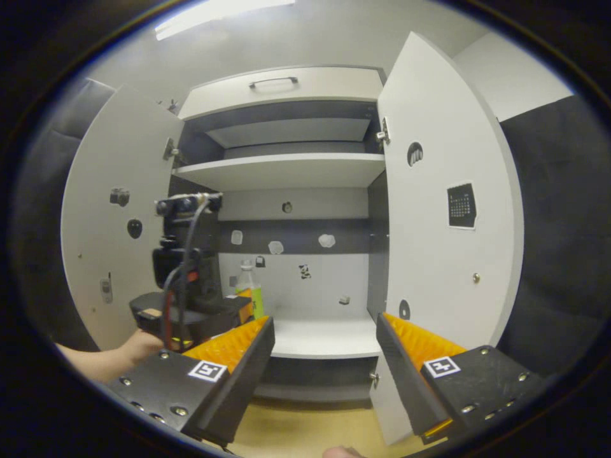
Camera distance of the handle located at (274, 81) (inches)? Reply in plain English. The distance between the lens and the handle located at (274, 81) is 14.3 inches.
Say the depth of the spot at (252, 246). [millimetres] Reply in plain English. The z-distance from the camera to the spot at (252, 246) is 667 millimetres.
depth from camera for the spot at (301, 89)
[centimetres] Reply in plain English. The distance from the camera to the spot at (301, 89) is 36.0 centimetres.
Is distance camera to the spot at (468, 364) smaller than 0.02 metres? no
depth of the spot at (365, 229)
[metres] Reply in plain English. From the viewpoint of this photo, the spot at (365, 229) is 0.630 metres away.
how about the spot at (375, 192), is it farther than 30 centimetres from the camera yes
